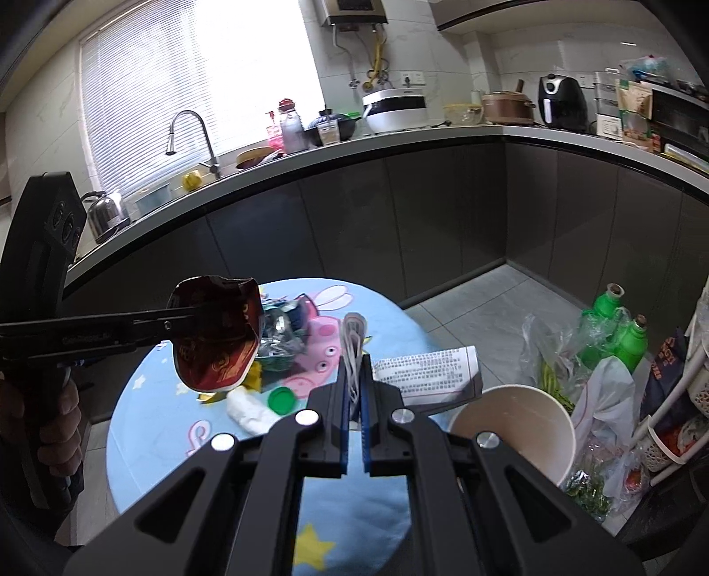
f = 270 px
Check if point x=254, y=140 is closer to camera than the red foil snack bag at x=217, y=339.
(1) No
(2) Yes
(1) No
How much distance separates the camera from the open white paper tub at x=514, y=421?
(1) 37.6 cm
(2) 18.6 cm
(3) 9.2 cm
(1) 37.6 cm
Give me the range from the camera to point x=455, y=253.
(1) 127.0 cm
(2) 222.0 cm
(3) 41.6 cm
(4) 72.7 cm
(1) 127.0 cm
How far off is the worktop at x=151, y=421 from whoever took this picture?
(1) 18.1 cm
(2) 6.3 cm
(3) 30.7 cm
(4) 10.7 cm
(3) 30.7 cm
